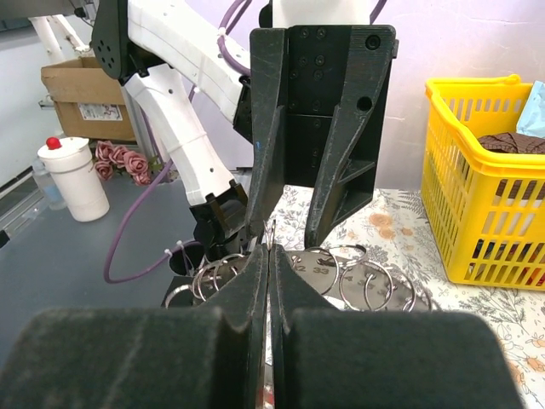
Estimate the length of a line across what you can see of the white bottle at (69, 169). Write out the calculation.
Actual size ≈ 17.2 cm
Edge pixels: (60, 139), (86, 221)
Apparent size = √((86 − 60)² + (221 − 139)²) = 86 px
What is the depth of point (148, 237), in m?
0.659
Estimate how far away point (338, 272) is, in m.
0.527
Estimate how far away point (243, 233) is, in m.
0.582
